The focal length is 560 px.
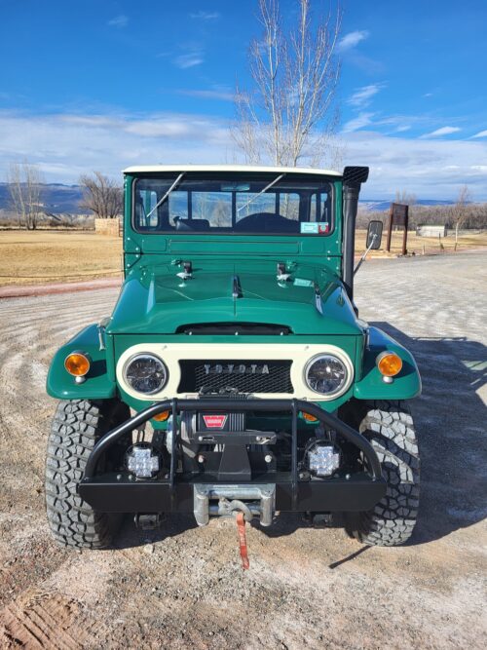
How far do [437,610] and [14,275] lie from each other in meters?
19.1

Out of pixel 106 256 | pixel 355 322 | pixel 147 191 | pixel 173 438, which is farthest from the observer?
pixel 106 256

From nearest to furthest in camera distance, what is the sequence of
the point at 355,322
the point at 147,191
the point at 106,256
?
1. the point at 355,322
2. the point at 147,191
3. the point at 106,256

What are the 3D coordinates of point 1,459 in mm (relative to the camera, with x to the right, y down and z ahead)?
(-1916, 1064, 4414)

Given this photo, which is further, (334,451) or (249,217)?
(249,217)

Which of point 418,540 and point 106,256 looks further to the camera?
point 106,256

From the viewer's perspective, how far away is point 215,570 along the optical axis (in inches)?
121

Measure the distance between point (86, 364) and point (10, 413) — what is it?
2.90m

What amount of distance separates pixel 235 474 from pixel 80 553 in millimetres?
1210

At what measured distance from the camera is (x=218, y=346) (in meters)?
2.89

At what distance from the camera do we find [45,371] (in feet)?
22.9

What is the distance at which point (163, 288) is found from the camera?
339 cm

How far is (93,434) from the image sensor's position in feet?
10.4

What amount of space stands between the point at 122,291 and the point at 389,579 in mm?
2313

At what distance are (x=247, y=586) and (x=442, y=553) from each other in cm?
118

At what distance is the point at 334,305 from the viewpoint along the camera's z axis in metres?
3.25

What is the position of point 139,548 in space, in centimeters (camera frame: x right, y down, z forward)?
(-61, 132, 330)

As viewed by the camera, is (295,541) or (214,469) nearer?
(214,469)

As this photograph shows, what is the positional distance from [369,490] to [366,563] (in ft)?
2.38

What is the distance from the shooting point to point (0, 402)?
19.0 ft

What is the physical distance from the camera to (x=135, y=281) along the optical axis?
3.75 meters

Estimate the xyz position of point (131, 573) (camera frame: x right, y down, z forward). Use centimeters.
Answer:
(-62, 136, 305)

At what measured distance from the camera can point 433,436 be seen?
4.95 m
